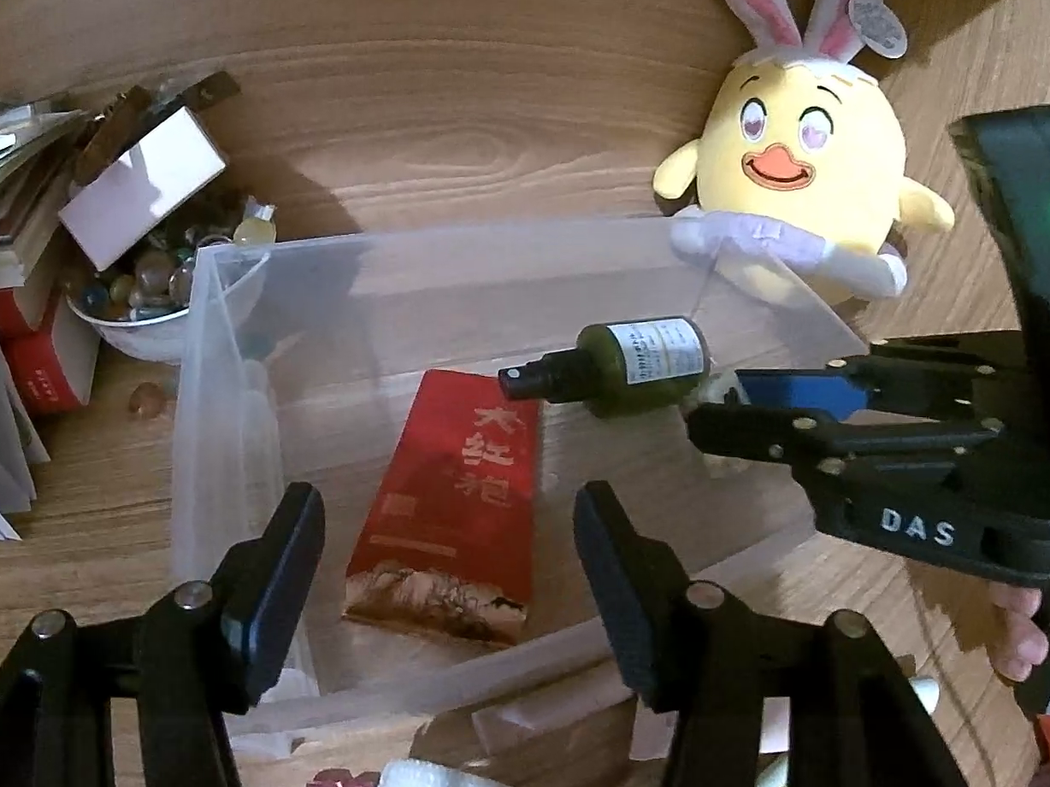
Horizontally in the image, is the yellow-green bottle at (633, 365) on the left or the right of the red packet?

right

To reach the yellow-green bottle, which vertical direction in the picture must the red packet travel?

up

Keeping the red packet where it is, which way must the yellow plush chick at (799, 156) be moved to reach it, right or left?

left

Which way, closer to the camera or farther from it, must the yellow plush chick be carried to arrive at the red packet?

closer

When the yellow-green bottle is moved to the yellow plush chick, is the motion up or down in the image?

up

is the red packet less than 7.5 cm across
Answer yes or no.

yes

